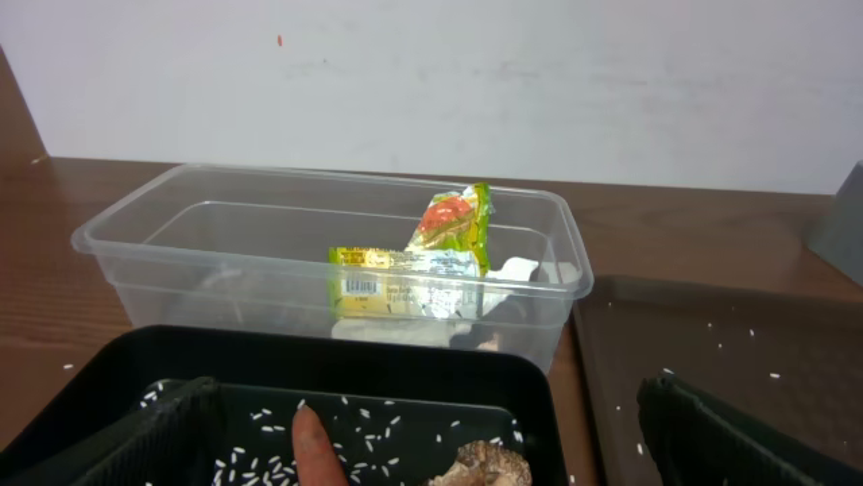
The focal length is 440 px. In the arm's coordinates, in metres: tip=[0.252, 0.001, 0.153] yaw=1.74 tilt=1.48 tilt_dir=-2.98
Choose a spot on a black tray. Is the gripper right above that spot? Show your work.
Black tray: at (445, 385)
Spot straight below the gripper: below the picture
Error right in the picture: about 0.015 m
Error up in the picture: about 0.131 m
Picture right, in the arm's axes = (cos(yaw), sin(yaw)) = (cos(1.74), sin(1.74)) = (-0.168, 0.986)
Picture up, in the arm's axes = (-sin(yaw), cos(yaw)) = (-0.986, -0.168)
Move = error right * picture right + error up * picture up = 0.015 * (-0.168, 0.986) + 0.131 * (-0.986, -0.168) = (-0.132, -0.007) m
Target = tip + move = (0.252, 0.001) + (-0.132, -0.007) = (0.120, -0.006) m
Distance to move = sqrt((-0.132)^2 + (-0.007)^2) = 0.132 m
Lined up (within 0.02 m)? 0.132 >= 0.02, so no
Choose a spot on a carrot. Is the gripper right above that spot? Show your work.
Carrot: at (310, 439)
Spot straight below the gripper: below the picture
Error right in the picture: about -0.060 m
Error up in the picture: about 0.087 m
Picture right, in the arm's axes = (cos(yaw), sin(yaw)) = (cos(1.74), sin(1.74)) = (-0.168, 0.986)
Picture up, in the arm's axes = (-sin(yaw), cos(yaw)) = (-0.986, -0.168)
Move = error right * picture right + error up * picture up = -0.060 * (-0.168, 0.986) + 0.087 * (-0.986, -0.168) = (-0.076, -0.074) m
Target = tip + move = (0.252, 0.001) + (-0.076, -0.074) = (0.176, -0.073) m
Distance to move = sqrt((-0.076)^2 + (-0.074)^2) = 0.106 m
Lined up (within 0.02 m)? 0.106 >= 0.02, so no
